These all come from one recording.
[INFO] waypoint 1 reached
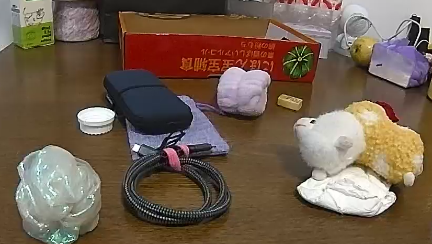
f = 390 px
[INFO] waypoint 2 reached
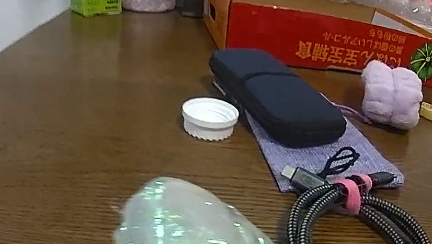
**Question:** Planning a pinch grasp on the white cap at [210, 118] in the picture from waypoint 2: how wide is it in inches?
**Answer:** 1.6 inches.

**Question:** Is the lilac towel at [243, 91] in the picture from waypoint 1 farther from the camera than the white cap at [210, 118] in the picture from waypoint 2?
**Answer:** Yes.

